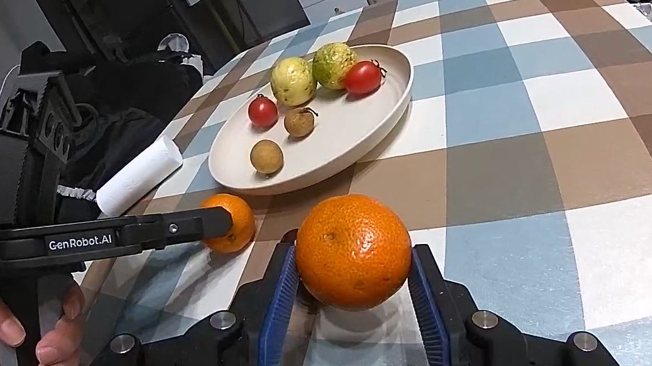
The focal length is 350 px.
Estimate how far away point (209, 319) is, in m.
0.08
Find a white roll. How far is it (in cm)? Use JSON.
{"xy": [161, 156], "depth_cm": 35.6}
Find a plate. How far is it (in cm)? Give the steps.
Pixel: (349, 126)
Edge pixels: (209, 168), (411, 83)
Apparent size = sqrt((411 - 209)^2 + (168 - 83)^2) = 219 px
True size: about 18.8 cm
Distance = focal length * true size / apparent size = 350 * 18.8 / 219 = 30.0 cm
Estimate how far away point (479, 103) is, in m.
0.24
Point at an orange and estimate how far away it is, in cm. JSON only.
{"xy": [352, 245], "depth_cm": 10.6}
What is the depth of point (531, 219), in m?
0.16
